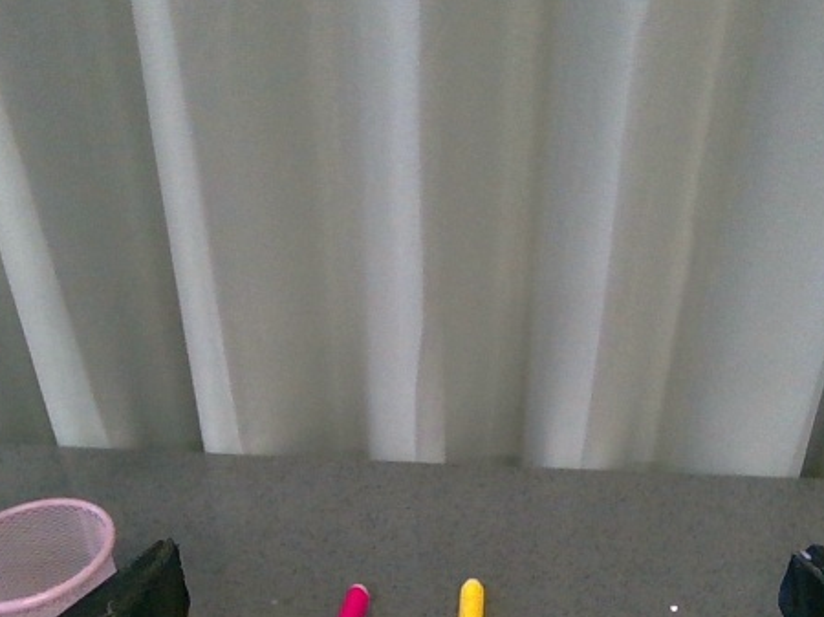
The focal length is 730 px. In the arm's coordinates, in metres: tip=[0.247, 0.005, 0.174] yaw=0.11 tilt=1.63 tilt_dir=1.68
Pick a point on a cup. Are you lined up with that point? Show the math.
Cup: at (26, 573)
Going straight down, the gripper lands: below the image
Error right in the image ≈ -0.242 m
Error up in the image ≈ 0.253 m
Image right, in the arm's axes = (cos(yaw), sin(yaw)) = (cos(0.11), sin(0.11)) = (0.994, 0.110)
Image up, in the arm's axes = (-sin(yaw), cos(yaw)) = (-0.110, 0.994)
Move = error right * image right + error up * image up = -0.242 * (0.994, 0.110) + 0.253 * (-0.110, 0.994) = (-0.268, 0.225) m
New position = tip + move = (0.247, 0.005) + (-0.268, 0.225) = (-0.021, 0.230) m
Distance to move = sqrt((-0.268)^2 + 0.225^2) = 0.350 m
Lined up (within 0.02 m)? 0.350 >= 0.02, so no
